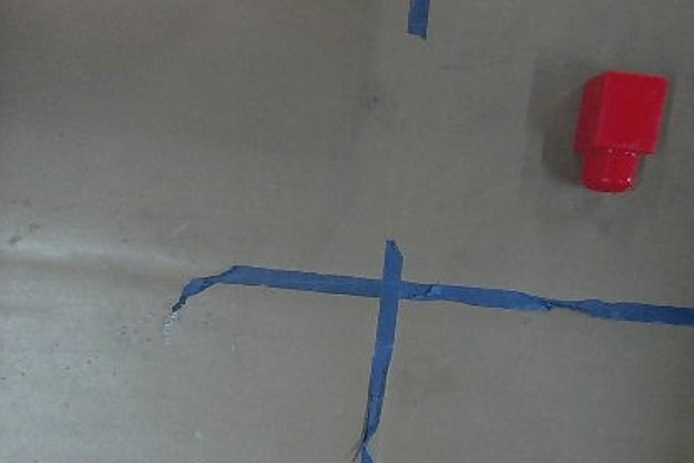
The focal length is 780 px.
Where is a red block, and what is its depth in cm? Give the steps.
Position in the image: (621, 127)
Endpoints: (609, 191), (627, 72)
Size in pixels = √((627 - 609)² + (191 - 72)²) = 120 px
Actual size ≈ 5.8 cm
Distance from the camera = focal length · actual size / size in pixels = 780 · 5.8 / 120 = 37.7 cm
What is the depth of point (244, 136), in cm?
41.8
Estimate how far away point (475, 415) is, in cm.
43.4
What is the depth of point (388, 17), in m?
0.411
